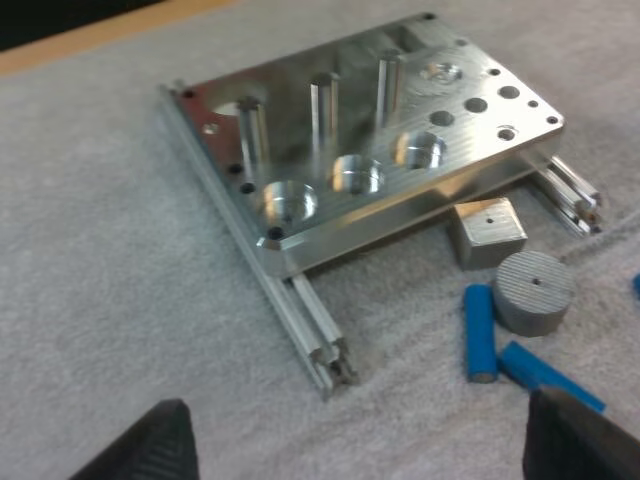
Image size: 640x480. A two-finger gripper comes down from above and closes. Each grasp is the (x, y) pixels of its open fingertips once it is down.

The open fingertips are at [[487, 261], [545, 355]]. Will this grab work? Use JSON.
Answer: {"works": false, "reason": "blocked"}

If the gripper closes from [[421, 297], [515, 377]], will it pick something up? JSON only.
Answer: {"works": false, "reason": "finger_hits_object"}

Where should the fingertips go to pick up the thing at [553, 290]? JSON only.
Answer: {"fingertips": [[450, 331], [579, 304]]}

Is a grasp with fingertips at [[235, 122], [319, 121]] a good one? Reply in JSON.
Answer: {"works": false, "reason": "blocked"}

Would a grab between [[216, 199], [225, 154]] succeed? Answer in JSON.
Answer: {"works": false, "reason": "misses"}

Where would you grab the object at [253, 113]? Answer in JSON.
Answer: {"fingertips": [[233, 147], [273, 132]]}

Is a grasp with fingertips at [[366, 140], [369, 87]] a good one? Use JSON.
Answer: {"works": false, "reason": "misses"}

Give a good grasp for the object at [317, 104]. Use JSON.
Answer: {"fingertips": [[281, 127], [365, 103]]}

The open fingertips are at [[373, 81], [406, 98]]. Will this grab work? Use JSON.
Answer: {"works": true}

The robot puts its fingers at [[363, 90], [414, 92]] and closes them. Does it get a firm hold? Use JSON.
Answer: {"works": true}

